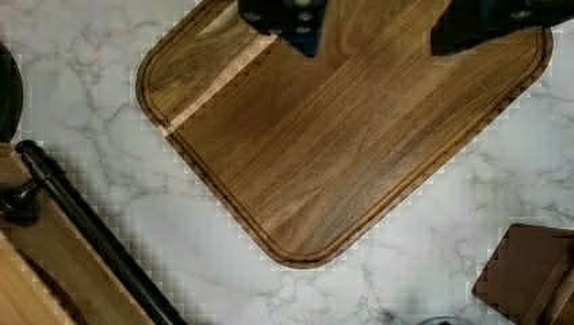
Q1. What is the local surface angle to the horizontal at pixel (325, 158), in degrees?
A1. 1°.

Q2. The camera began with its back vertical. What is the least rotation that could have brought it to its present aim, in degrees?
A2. 83°.

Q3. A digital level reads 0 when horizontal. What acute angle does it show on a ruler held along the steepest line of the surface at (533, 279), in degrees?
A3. 89°.

